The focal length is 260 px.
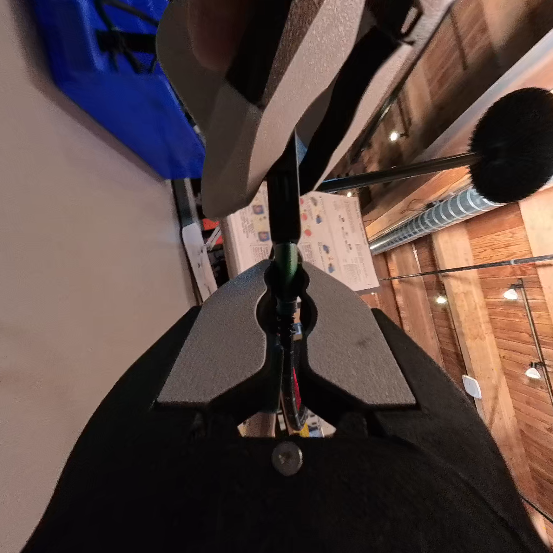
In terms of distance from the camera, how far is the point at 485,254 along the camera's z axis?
9.865 feet

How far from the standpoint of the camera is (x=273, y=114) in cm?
7.9

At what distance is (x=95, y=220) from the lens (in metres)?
0.272

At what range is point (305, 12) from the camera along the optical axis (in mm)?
61

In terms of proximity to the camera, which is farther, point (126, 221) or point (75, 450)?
point (126, 221)

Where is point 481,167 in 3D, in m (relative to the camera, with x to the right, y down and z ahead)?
(0.891, -0.470, 1.082)

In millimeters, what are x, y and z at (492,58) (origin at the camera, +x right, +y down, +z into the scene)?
(2145, -2154, 2480)

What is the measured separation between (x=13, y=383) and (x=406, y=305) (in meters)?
5.156

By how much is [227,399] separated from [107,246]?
0.912 ft

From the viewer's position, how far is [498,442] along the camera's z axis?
120.31 inches

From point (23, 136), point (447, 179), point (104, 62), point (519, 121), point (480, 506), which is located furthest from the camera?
point (447, 179)

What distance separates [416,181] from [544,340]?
2.189 meters

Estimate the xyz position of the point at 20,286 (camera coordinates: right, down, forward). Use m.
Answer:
(-0.169, 0.007, 0.176)

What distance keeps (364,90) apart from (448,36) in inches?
172.30

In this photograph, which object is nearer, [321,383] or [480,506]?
[480,506]

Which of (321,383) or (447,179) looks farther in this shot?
(447,179)

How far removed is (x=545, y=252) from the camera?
2002 mm

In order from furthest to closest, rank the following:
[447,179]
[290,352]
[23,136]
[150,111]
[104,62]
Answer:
[447,179] → [150,111] → [104,62] → [23,136] → [290,352]

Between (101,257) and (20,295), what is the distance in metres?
0.098

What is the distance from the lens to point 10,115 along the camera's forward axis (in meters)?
0.201

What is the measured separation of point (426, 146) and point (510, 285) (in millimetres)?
2124

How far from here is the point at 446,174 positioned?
2611mm

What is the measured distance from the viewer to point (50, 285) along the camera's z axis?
0.199 metres
